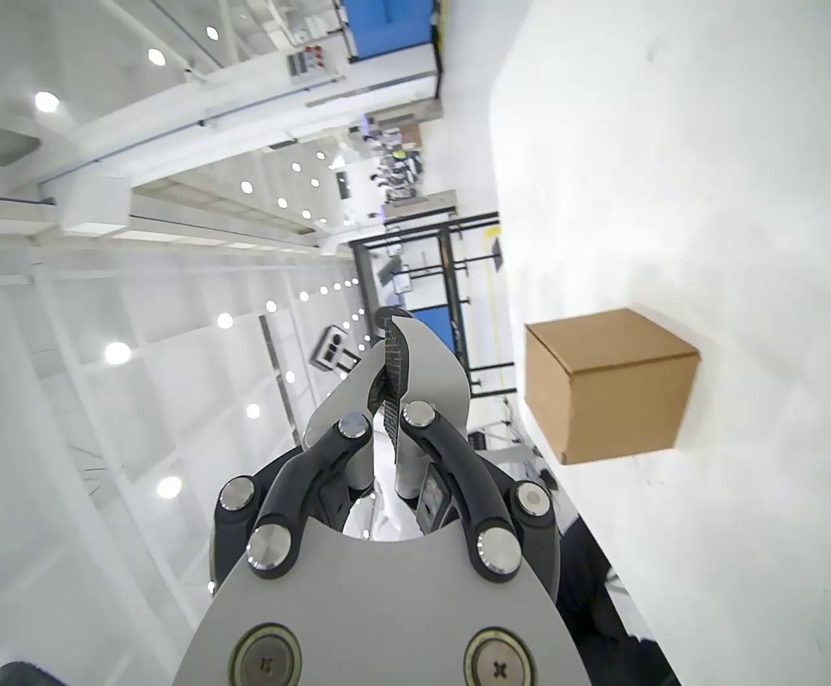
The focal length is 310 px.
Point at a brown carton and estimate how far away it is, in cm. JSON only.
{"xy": [607, 379], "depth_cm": 17.9}
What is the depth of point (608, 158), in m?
0.219
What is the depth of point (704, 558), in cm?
18.4
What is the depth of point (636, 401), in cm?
18.5
